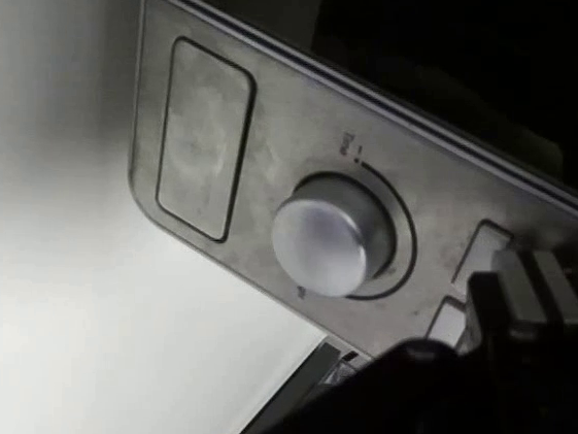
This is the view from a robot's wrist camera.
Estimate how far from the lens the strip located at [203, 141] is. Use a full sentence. The distance between the lens and the strip located at [203, 141] is 20.9 centimetres.
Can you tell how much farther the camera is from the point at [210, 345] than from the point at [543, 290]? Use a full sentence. From the viewpoint, the point at [210, 345] is farther than the point at [543, 290] by approximately 25.9 centimetres.
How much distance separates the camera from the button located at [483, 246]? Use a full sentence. From the lens, the button located at [483, 246] is about 17.1 centimetres away.
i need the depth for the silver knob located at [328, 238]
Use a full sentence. From the viewpoint of this photo, the silver knob located at [328, 238] is 18.6 centimetres away.
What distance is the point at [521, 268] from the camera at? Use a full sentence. The distance between the camera and the point at [521, 268] comes out to 15.1 centimetres.
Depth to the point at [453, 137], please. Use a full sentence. In camera coordinates, the point at [453, 137] has a depth of 16.5 centimetres.
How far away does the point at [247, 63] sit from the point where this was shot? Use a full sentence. The camera is separated from the point at [247, 63] by 18.8 centimetres.
